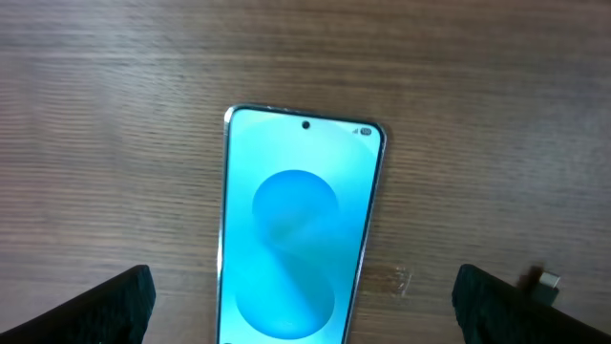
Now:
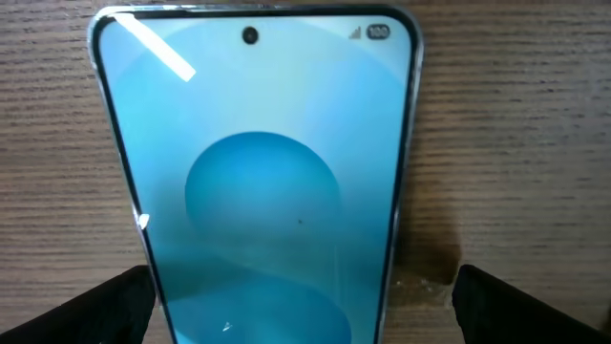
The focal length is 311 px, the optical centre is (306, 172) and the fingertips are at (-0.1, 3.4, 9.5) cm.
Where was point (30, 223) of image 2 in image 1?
[156, 210]
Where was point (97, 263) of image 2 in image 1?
[188, 241]
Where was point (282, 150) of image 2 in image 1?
[311, 181]
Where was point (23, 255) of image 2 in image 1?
[144, 231]
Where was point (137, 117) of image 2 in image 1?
[241, 156]
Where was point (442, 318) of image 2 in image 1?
[400, 304]
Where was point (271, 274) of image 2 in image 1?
[289, 253]
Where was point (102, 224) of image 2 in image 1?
[200, 216]
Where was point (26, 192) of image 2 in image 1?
[162, 191]
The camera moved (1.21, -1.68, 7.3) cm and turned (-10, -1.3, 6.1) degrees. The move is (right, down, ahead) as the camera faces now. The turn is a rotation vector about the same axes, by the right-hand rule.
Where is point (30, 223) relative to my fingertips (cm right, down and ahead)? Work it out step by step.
Same point in image 1: (156, 210)
Lens distortion: small
Corrected for the turn = (156, 210) rotated by (10, 1.3, -6.1) degrees = (168, 171)
Disparity in x = 168 - 30 = 138 px
Pixels from centre = 168 - 306 = -138 px
Depth = (focal length × move right - pixels from centre × move ahead) / disparity = (311 × 1.21 - (-138) × 7.3) / 138 = (376.31 - (-1007.4)) / 138 = 1383.71 / 138 = 10.0 cm
Right of the camera = (x - centre x) × depth / focal length = (30 - 306) × 10.0 / 311 = -8.9 cm
Down from the camera = (y - centre y) × depth / focal length = (223 - 172) × 10.0 / 311 = 1.6 cm
From the fingertips = (right, down, depth) - fingertips = (-8.9, 1.6, 10.0) - (-0.1, 3.4, 9.5) = (-8.8, -1.8, 0.5) cm
Would closing now pinch that exact spot? no
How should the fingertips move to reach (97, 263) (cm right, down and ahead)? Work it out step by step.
Same point in image 1: (188, 241)
Lens distortion: small
Corrected for the turn = (188, 241) rotated by (10, 1.3, -6.1) degrees = (204, 197)
Disparity in x = 204 - 97 = 107 px
Pixels from centre = 204 - 306 = -102 px
Depth = (focal length × move right - pixels from centre × move ahead) / disparity = (311 × 1.21 - (-102) × 7.3) / 107 = (376.31 - (-744.6)) / 107 = 1120.91 / 107 = 10.5 cm
Right of the camera = (x - centre x) × depth / focal length = (97 - 306) × 10.5 / 311 = -7.1 cm
Down from the camera = (y - centre y) × depth / focal length = (263 - 172) × 10.5 / 311 = 3.1 cm
From the fingertips = (right, down, depth) - fingertips = (-7.1, 3.1, 10.5) - (-0.1, 3.4, 9.5) = (-7.0, -0.3, 1.0) cm
Would closing now pinch that exact spot? no
